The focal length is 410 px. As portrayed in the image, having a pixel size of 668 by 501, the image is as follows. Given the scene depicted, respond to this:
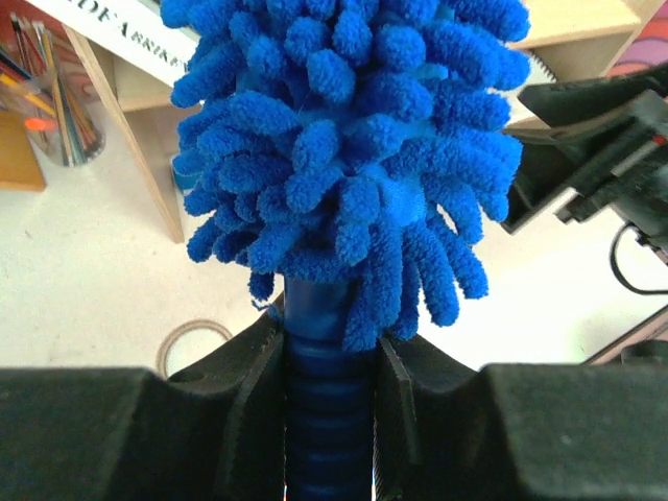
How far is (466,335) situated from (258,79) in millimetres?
501

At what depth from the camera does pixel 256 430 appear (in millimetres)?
66

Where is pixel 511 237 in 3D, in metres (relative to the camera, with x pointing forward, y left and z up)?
(0.609, -0.265, 0.019)

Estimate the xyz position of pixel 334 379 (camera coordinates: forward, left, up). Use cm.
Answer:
(10.2, 0.0, -3.2)

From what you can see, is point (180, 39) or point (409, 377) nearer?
point (409, 377)

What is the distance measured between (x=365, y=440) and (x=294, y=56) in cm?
9.5

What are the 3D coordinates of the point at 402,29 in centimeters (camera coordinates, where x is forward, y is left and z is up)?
(8.2, -1.4, 4.4)

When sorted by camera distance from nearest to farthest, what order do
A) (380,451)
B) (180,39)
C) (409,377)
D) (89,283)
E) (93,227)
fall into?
1. (409,377)
2. (380,451)
3. (180,39)
4. (89,283)
5. (93,227)

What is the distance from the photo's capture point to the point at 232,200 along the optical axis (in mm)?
105

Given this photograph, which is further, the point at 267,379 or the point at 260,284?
the point at 260,284

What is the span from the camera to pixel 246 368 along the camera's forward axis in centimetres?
8.0

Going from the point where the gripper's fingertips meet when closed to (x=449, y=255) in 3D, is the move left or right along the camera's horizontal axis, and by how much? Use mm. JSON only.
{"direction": "right", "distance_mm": 30}

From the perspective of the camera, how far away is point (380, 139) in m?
0.083

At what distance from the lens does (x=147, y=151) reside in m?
0.436

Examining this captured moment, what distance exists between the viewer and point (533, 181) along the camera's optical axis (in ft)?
0.779

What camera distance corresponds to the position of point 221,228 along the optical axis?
10.7cm

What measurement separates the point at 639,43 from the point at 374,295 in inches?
28.39

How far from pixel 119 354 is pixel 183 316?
0.271ft

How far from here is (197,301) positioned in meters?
0.522

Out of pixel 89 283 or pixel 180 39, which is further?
pixel 89 283

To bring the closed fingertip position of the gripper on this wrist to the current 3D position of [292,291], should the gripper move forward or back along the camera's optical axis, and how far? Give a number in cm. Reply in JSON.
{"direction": "back", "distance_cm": 4.4}

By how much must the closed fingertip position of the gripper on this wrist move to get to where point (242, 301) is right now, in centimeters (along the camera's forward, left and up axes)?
(37.8, 11.6, -4.8)

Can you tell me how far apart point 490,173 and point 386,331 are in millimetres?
45

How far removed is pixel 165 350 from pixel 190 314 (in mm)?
51

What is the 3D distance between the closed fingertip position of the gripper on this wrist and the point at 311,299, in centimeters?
4.9

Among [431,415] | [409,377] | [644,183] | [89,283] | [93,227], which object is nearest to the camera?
[431,415]

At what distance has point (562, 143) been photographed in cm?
20.9
